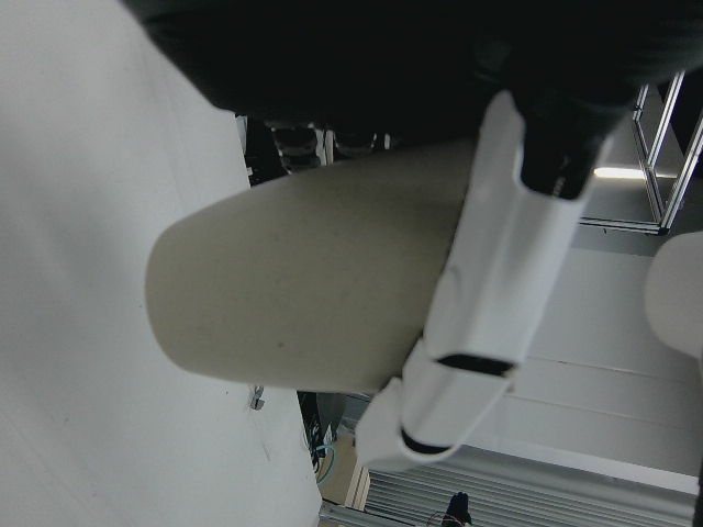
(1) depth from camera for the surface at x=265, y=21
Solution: Depth: 8.2 centimetres.
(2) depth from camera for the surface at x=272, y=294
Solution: Depth: 12.2 centimetres.
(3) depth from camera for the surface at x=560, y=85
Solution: Depth: 7.3 centimetres.
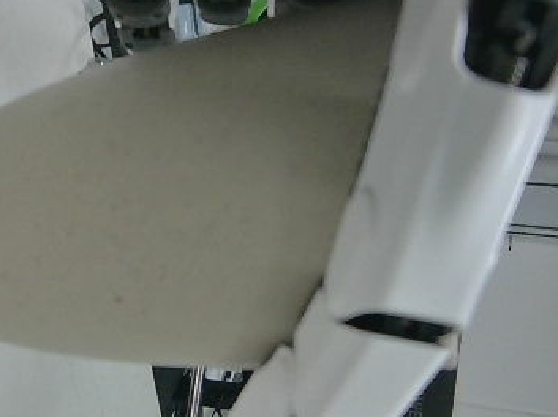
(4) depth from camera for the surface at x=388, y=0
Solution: Depth: 11.1 centimetres.
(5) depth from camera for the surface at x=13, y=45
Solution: Depth: 47.3 centimetres.
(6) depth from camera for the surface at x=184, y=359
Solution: Depth: 12.5 centimetres.
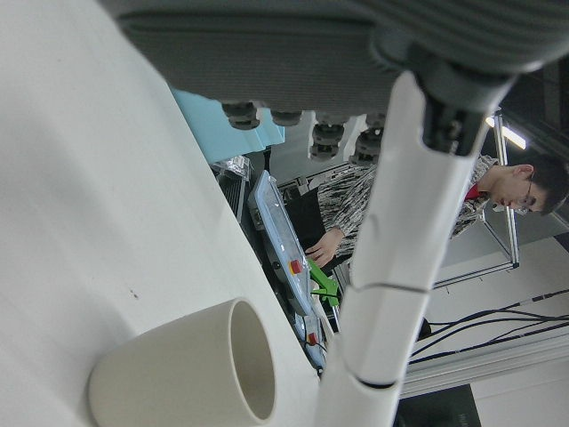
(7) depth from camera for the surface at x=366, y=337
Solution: Depth: 10.3 centimetres.
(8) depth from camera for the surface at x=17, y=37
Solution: Depth: 30.2 centimetres.
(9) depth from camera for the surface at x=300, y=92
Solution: Depth: 9.6 centimetres.
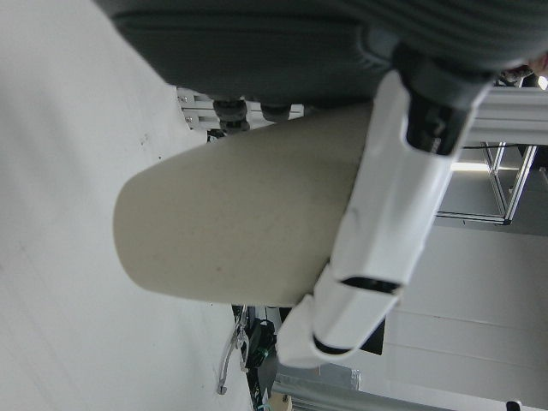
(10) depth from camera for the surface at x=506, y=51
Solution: Depth: 6.6 centimetres.
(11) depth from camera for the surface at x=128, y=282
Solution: Depth: 50.1 centimetres.
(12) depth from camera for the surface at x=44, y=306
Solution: Depth: 37.7 centimetres.
